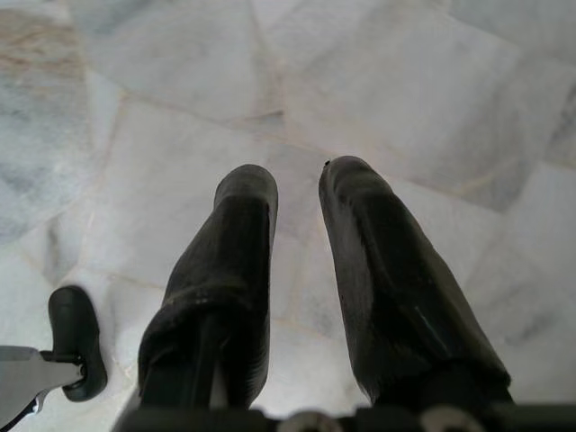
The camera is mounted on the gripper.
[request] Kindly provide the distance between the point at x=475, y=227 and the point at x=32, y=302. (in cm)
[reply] roughly 79.0 cm
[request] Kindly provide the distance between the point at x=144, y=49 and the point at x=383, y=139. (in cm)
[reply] roughly 45.0 cm
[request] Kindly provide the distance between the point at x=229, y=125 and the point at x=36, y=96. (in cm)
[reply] roughly 33.0 cm
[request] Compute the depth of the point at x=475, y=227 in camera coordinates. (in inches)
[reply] roughly 26.2 in
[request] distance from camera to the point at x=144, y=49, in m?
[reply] roughly 0.627 m
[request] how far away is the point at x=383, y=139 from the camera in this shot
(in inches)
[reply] roughly 25.8 in
